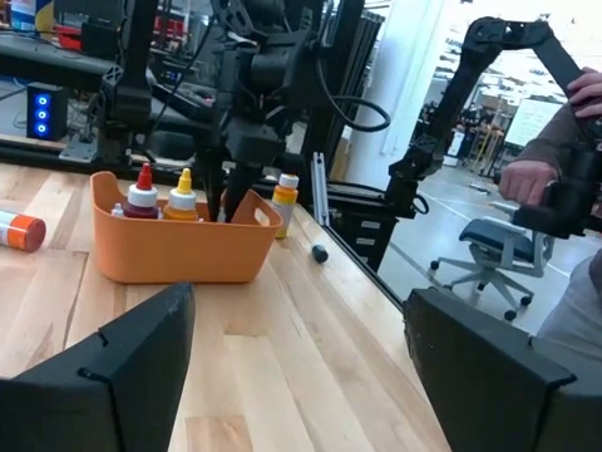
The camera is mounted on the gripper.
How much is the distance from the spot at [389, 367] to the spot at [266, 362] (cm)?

13.1

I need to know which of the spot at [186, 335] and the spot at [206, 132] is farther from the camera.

spot at [206, 132]

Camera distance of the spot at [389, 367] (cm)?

41.7

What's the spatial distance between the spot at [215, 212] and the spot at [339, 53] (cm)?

39.9

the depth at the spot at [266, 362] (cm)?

37.0

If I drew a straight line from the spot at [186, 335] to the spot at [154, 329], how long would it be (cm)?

2.0

